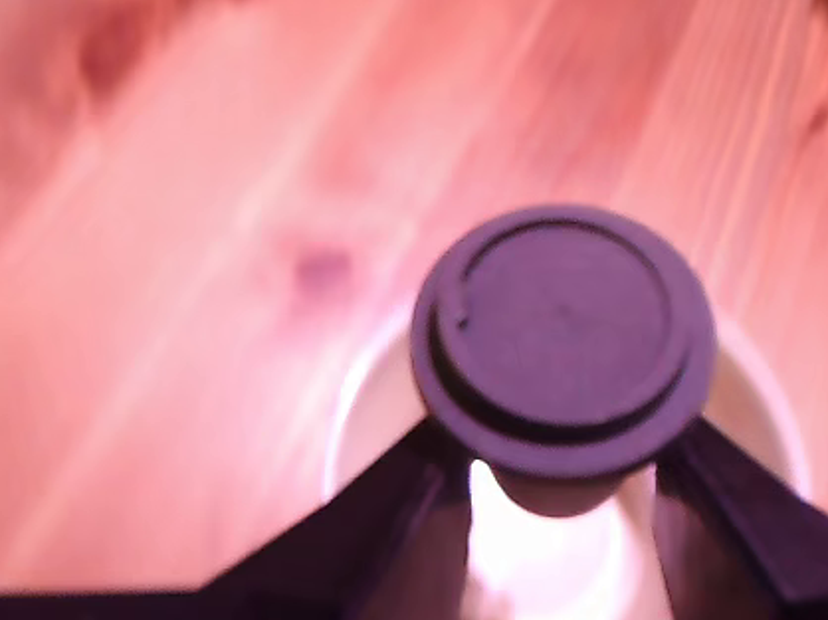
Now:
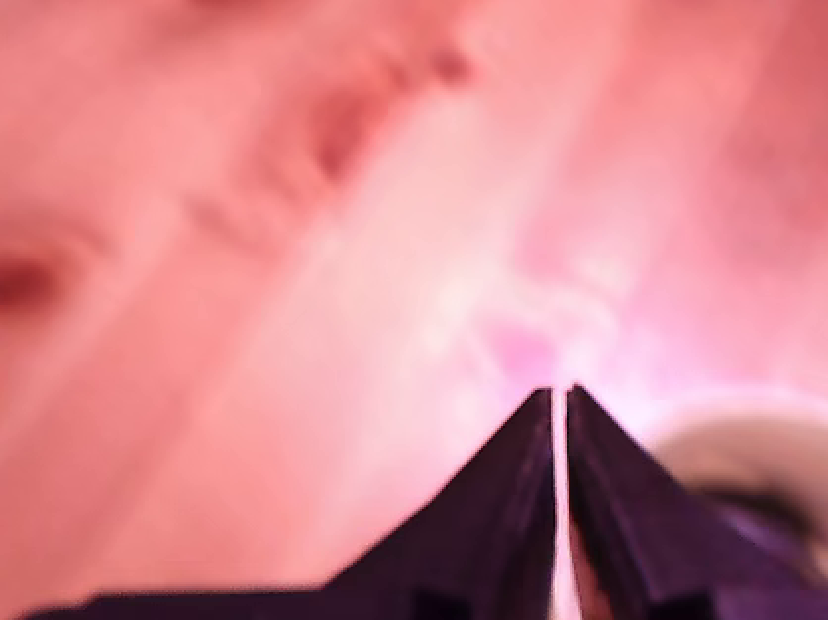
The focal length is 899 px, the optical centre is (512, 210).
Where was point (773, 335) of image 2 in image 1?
hidden
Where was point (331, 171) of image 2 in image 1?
[98, 83]
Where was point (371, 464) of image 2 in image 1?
[145, 390]
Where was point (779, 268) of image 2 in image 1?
[585, 175]
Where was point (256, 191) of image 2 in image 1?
[10, 104]
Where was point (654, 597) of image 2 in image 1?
on the gripper
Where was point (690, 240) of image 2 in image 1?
[495, 150]
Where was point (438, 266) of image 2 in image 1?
[225, 180]
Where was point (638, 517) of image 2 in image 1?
on the gripper
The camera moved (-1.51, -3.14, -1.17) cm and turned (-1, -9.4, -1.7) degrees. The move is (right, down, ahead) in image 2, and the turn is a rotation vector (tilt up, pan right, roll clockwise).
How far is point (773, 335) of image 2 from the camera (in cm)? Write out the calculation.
Same point in image 1: hidden, so can't triangulate
Depth ≈ 26.5 cm
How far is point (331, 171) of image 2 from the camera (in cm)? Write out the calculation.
Same point in image 1: (98, 83)
Lens distortion: small
Corrected for the turn = (98, 83) rotated by (1, 9.4, 1.7) degrees = (269, 65)
Parallax in y = 65 - 171 = -106 px
Pixels from centre = 65 - 210 = -145 px
Depth = (focal length * move down - pixels from centre * move ahead) / parallax = (899 * (-3.14) - (-145) * (-1.17)) / (-106) = (-2822.86 - 169.65) / (-106) = -2992.51 / (-106) = 28.2 cm
